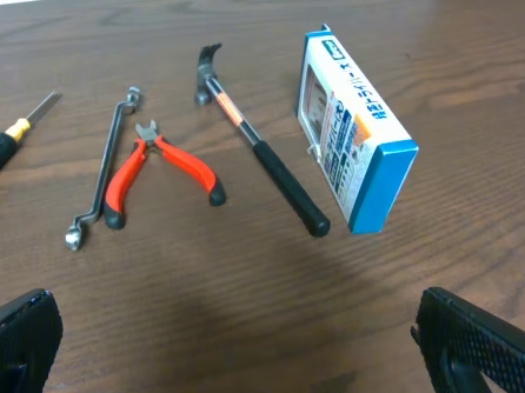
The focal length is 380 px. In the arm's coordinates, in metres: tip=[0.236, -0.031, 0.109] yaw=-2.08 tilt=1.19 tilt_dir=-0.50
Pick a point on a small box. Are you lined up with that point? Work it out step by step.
Small box: pixel (364, 147)
Where the gripper would land if lowered vertically: below the picture
Error right in the picture ≈ 0.074 m
Error up in the picture ≈ 0.125 m
Picture right, in the arm's axes = (cos(yaw), sin(yaw)) = (cos(-2.08), sin(-2.08)) = (-0.487, -0.873)
Picture up, in the arm's axes = (-sin(yaw), cos(yaw)) = (0.873, -0.487)
Move = error right × picture right + error up × picture up = 0.074 × (-0.487, -0.873) + 0.125 × (0.873, -0.487) = (0.073, -0.125) m
Goal = tip + move = (0.236, -0.031) + (0.073, -0.125) = (0.309, -0.156) m
Length of the move = √(0.073² + (-0.125)²) = 0.145 m
Lined up (within 0.02 m)? 0.145 ≥ 0.02, so no
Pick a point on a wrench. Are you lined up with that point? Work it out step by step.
Wrench: pixel (86, 219)
Where the gripper would land if lowered vertically: below the picture
Error right in the picture ≈ -0.102 m
Error up in the picture ≈ 0.118 m
Picture right, in the arm's axes = (cos(yaw), sin(yaw)) = (cos(-2.08), sin(-2.08)) = (-0.487, -0.873)
Picture up, in the arm's axes = (-sin(yaw), cos(yaw)) = (0.873, -0.487)
Move = error right × picture right + error up × picture up = -0.102 × (-0.487, -0.873) + 0.118 × (0.873, -0.487) = (0.153, 0.032) m
Goal = tip + move = (0.236, -0.031) + (0.153, 0.032) = (0.389, 0.001) m
Length of the move = √(0.153² + 0.032²) = 0.156 m
Lined up (within 0.02 m)? 0.156 ≥ 0.02, so no
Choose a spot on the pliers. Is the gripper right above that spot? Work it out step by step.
Pliers: pixel (148, 141)
Where the gripper would land if lowered vertically: below the picture
Error right in the picture ≈ -0.070 m
Error up in the picture ≈ 0.190 m
Picture right, in the arm's axes = (cos(yaw), sin(yaw)) = (cos(-2.08), sin(-2.08)) = (-0.487, -0.873)
Picture up, in the arm's axes = (-sin(yaw), cos(yaw)) = (0.873, -0.487)
Move = error right × picture right + error up × picture up = -0.070 × (-0.487, -0.873) + 0.190 × (0.873, -0.487) = (0.200, -0.031) m
Goal = tip + move = (0.236, -0.031) + (0.200, -0.031) = (0.436, -0.062) m
Length of the move = √(0.200² + (-0.031)²) = 0.202 m
Lined up (within 0.02 m)? 0.202 ≥ 0.02, so no
